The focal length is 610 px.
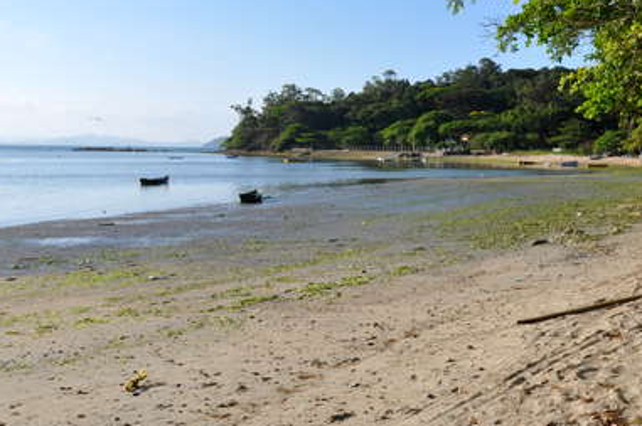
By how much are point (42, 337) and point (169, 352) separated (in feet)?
6.90

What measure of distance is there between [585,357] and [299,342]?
2982 mm

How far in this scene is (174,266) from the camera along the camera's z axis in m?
13.3

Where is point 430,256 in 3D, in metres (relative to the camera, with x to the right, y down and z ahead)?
(2.21, 0.87, 12.33)

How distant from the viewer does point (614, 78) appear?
48.8ft

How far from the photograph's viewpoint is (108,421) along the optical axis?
4.96 m

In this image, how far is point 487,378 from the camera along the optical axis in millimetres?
4832

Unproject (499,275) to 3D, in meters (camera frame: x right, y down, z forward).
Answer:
(2.77, 0.96, 9.46)

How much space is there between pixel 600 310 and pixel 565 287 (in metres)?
1.73

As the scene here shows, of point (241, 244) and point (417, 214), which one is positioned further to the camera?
point (417, 214)

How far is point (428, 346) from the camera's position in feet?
19.9

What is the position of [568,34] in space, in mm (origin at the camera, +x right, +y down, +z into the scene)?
(5120, -3684, 12174)

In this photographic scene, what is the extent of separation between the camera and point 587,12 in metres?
11.4

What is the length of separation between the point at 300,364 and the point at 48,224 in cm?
2050

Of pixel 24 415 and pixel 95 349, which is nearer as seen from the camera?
pixel 24 415

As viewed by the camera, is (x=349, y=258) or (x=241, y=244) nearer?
(x=349, y=258)

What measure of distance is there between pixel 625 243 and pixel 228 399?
902 centimetres

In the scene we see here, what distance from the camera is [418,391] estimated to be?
15.9ft

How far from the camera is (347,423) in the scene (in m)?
4.44

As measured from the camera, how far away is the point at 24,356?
702 centimetres

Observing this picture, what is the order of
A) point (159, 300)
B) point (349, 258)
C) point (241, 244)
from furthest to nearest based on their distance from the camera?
point (241, 244), point (349, 258), point (159, 300)

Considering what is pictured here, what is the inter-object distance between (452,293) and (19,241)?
50.2 ft

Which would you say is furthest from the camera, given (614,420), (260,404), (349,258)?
(349,258)
